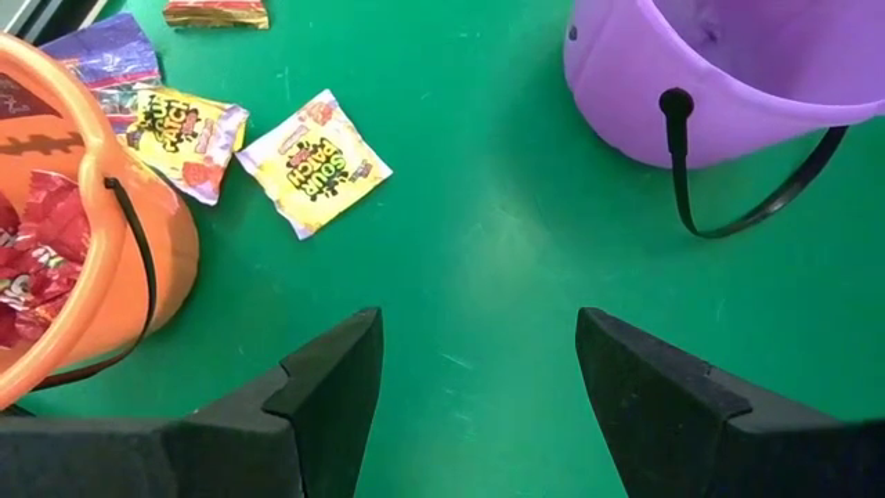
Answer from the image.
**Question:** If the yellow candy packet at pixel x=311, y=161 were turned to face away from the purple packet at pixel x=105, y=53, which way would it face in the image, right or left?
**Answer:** right

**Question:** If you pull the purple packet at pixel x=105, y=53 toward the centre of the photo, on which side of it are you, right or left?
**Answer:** right

